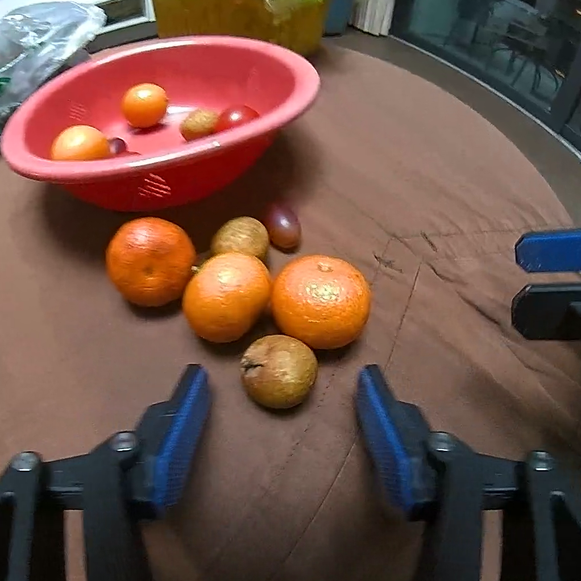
In the real world, how wide is the brown fruit @ (x=278, y=365)?
2.6 centimeters.
How far apart are the brown fruit @ (x=278, y=365) and the red bowl @ (x=215, y=72) in real space, point to point?
23.7 centimeters.
